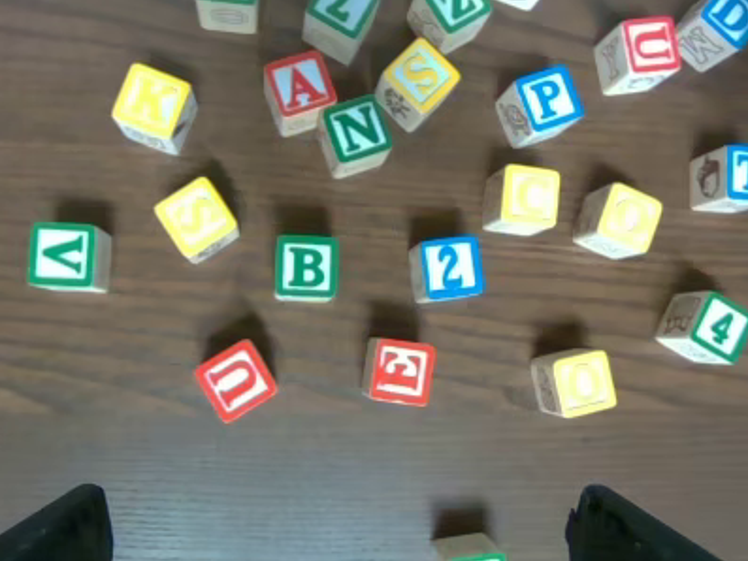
If objects were handed over in order from the top of the image to the bottom, which of the yellow cube located at (195, 217) or the red-lettered cube located at (238, 381) would be handed over last?
Answer:
the red-lettered cube
Which half of the frame is the better place to drop a tool that must not touch the red-lettered cube located at (238, 381), right or left?
Answer:
right
Trimming the image from the top edge downward, which of the red-lettered cube located at (238, 381) or the yellow cube located at (195, 217) stays visible longer?
Answer:
the red-lettered cube
Which way should the red-lettered cube located at (238, 381) slide to reach the nearer side edge of the photo, left or right?
Answer:
left
